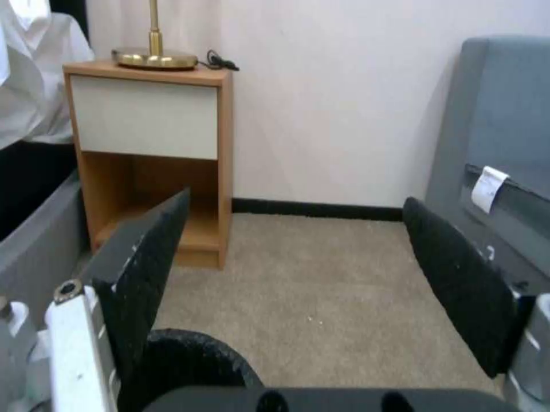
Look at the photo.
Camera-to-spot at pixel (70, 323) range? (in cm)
Maybe 7.2 cm.

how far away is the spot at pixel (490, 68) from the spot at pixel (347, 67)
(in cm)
Approximately 45.5 cm.

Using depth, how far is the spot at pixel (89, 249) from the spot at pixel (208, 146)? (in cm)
Best guess: 46.1 cm.

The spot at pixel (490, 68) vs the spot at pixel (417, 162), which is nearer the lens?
The spot at pixel (490, 68) sits closer.

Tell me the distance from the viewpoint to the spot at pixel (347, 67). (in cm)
Around 102.8 cm.

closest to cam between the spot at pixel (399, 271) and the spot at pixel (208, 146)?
The spot at pixel (208, 146) is closer to the camera.

